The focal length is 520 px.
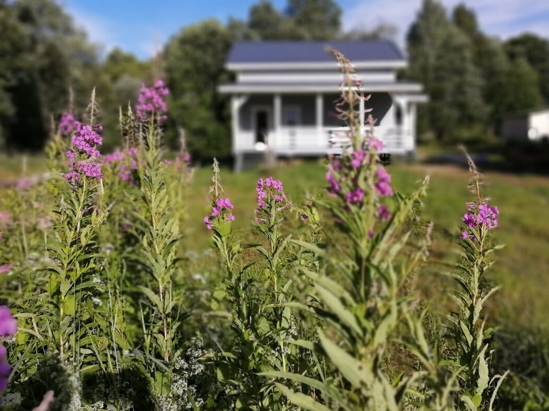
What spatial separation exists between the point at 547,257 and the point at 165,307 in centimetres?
754

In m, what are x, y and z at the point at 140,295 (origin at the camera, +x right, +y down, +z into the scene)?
(-0.88, 0.59, 3.48)

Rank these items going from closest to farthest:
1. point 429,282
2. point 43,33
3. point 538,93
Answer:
point 429,282 → point 43,33 → point 538,93

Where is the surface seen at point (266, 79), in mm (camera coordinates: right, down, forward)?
(-350, -5720, 23640)

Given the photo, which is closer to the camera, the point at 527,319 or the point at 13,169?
the point at 527,319

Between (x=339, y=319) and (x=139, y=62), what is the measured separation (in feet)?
212

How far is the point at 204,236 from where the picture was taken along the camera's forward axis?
8.30 meters

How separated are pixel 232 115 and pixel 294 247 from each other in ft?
73.7

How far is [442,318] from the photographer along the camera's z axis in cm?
286

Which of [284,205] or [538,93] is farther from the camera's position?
[538,93]

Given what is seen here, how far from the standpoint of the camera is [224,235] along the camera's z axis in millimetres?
2232

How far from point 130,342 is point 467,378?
1.60 m

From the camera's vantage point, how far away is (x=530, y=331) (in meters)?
4.69

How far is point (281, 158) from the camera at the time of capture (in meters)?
22.6

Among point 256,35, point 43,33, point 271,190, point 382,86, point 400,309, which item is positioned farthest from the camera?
point 256,35

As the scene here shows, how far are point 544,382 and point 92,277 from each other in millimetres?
3293

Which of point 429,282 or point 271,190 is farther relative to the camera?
point 429,282

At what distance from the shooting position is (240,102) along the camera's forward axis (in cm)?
2169

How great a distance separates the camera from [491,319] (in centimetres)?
421

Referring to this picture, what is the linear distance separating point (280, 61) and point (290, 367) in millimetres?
22732

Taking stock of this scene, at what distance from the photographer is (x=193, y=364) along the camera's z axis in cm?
251

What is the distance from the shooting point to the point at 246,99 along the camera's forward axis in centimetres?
2330

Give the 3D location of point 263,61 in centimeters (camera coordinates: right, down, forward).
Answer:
(-52, -654, 2372)
